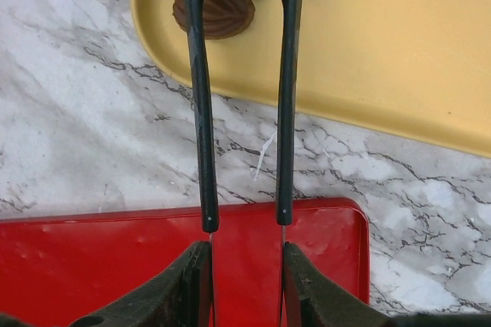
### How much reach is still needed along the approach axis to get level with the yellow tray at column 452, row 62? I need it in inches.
3.4

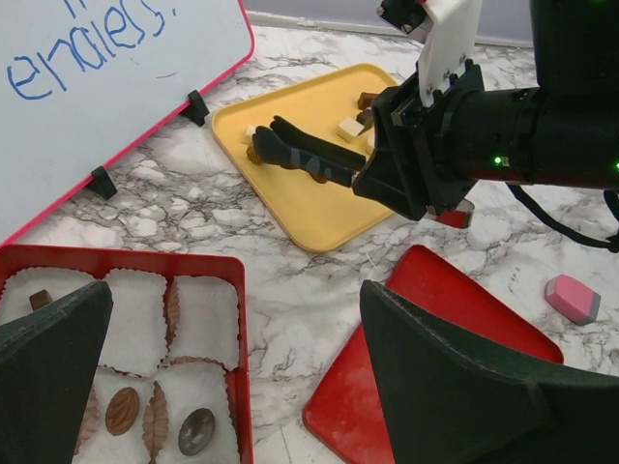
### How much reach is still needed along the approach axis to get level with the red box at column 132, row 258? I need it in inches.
5.3

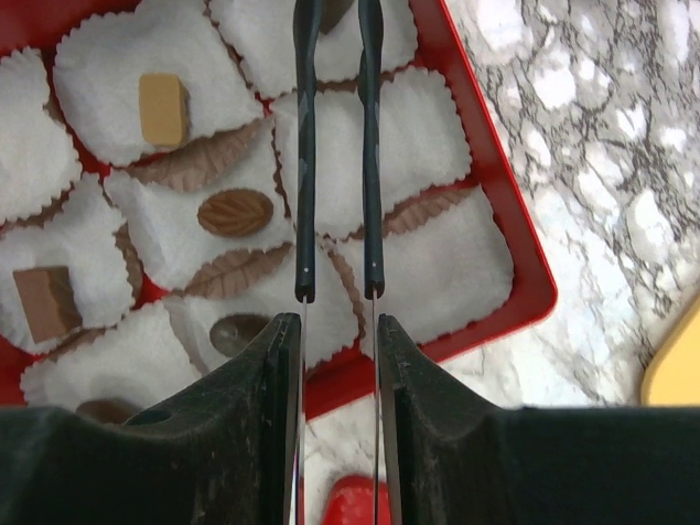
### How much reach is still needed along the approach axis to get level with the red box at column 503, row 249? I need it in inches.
2.9

